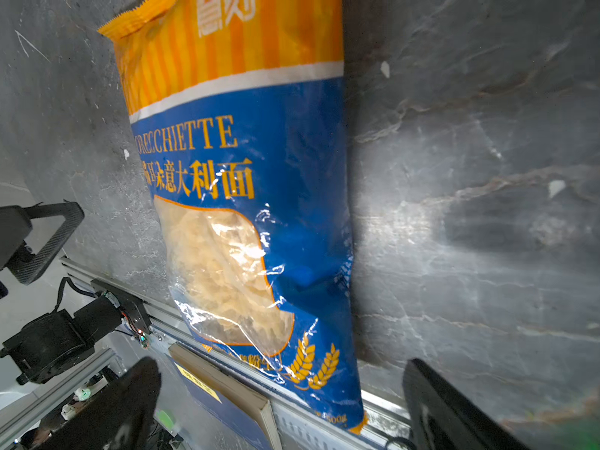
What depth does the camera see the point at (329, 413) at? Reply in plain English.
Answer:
The distance from the camera to the point at (329, 413) is 6.2 inches.
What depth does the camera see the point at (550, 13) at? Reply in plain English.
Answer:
The distance from the camera to the point at (550, 13) is 3.4 inches.
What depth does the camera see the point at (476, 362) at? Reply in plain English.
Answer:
The distance from the camera to the point at (476, 362) is 5.9 inches.
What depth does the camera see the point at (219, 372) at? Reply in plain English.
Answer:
The distance from the camera to the point at (219, 372) is 13.1 inches.
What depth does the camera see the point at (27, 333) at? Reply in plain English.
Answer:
The distance from the camera to the point at (27, 333) is 13.4 inches.
